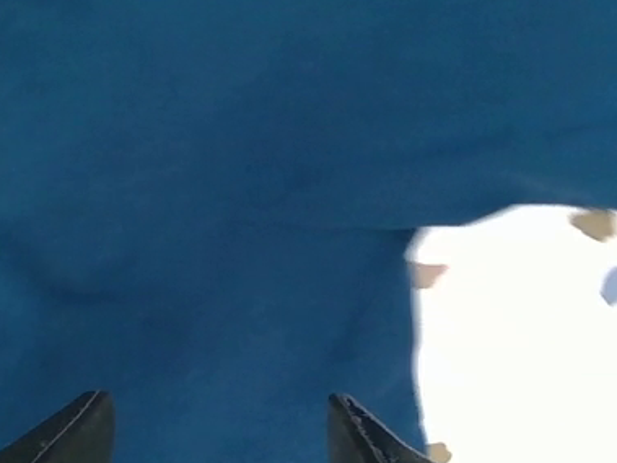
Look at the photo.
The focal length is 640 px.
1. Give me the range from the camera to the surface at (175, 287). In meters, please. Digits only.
0.221
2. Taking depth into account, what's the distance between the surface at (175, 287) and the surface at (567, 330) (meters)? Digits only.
0.145
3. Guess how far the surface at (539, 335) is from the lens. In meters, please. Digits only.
0.240
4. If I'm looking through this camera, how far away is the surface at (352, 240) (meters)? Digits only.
0.222
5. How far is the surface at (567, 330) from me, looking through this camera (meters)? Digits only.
0.241
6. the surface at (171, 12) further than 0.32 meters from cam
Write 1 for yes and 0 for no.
0
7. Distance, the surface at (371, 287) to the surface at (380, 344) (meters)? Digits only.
0.023
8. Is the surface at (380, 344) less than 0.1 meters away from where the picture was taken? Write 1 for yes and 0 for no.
0
